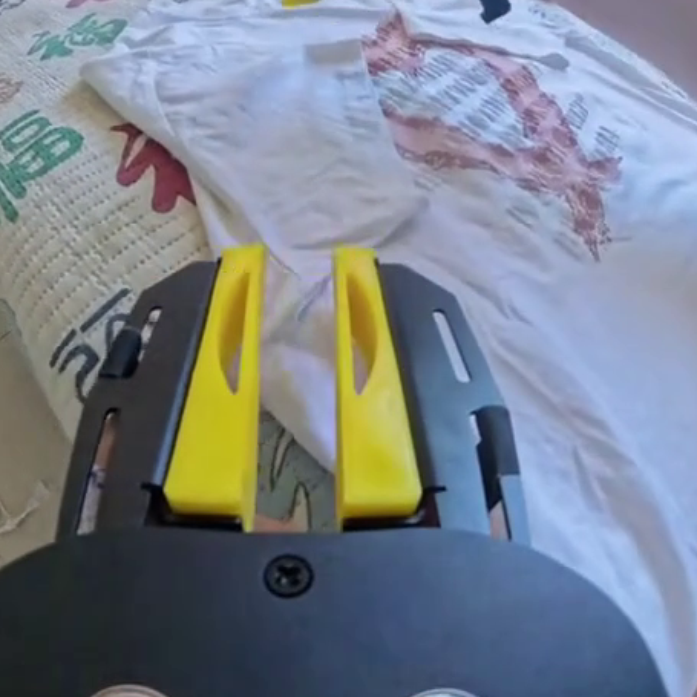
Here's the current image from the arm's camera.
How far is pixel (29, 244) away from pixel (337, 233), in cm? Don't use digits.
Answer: twenty centimetres
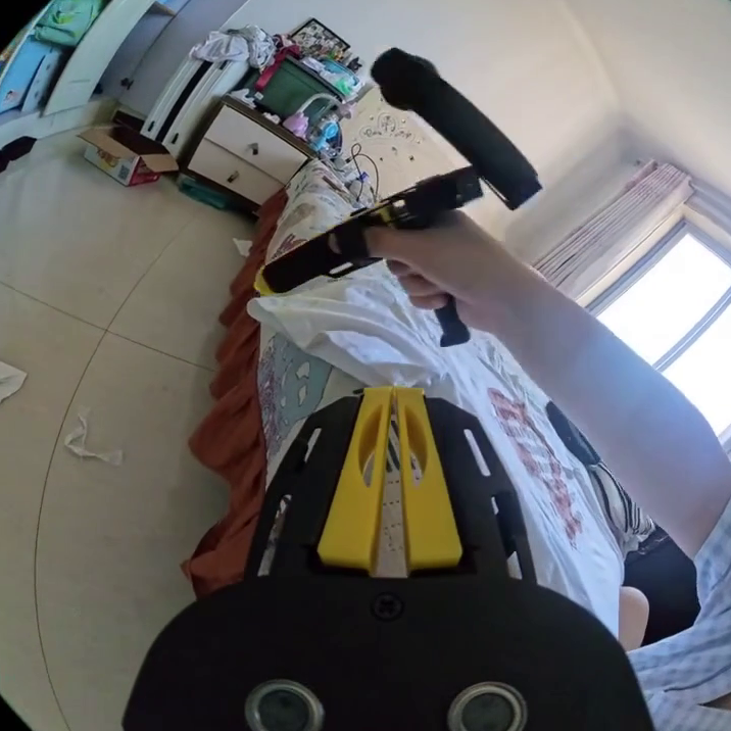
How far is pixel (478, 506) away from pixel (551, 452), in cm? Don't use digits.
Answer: sixty centimetres
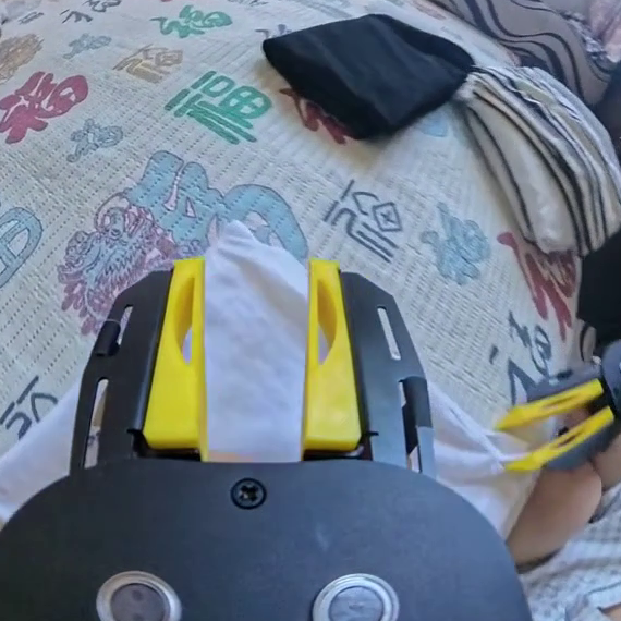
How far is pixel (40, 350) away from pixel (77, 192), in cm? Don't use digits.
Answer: fifteen centimetres
